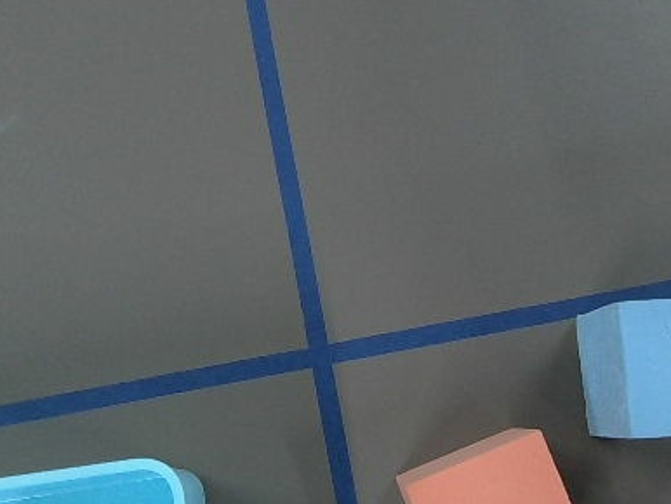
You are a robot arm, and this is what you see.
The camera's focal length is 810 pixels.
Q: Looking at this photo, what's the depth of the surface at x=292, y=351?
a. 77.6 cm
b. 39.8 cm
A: b.
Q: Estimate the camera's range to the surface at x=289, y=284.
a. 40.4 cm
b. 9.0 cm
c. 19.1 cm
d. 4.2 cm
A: a.
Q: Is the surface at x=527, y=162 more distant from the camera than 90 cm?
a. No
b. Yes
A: a.
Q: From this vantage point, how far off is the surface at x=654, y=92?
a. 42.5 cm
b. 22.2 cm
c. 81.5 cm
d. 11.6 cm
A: a.
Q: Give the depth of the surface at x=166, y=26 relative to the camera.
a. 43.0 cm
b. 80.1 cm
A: a.
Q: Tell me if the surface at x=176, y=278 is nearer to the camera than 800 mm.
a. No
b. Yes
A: b.
